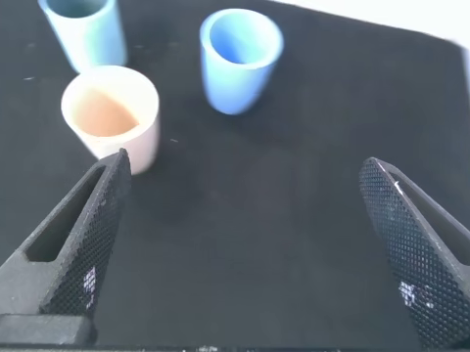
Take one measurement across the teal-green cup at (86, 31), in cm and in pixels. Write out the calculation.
Physical span ≈ 6.9 cm
Edge pixels: (56, 36), (121, 26)
Apparent span = sqrt((121 - 56)^2 + (36 - 26)^2) = 66 px
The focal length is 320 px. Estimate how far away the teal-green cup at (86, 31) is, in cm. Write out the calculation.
Depth = focal length * physical span / apparent span = 320 * 6.9 / 66 = 33.5 cm
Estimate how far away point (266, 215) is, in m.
0.36
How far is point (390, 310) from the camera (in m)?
0.33
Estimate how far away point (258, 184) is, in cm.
37.2
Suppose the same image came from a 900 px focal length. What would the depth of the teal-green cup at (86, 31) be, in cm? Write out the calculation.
Depth = focal length * physical span / apparent span = 900 * 6.9 / 66 = 94.1 cm
